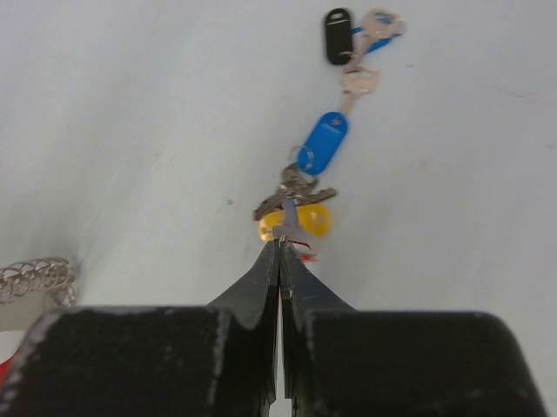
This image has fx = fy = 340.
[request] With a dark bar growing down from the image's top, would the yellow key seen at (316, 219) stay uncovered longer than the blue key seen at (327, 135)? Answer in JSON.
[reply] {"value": "yes"}
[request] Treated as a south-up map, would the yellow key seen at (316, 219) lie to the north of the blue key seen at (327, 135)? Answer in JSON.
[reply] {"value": "yes"}
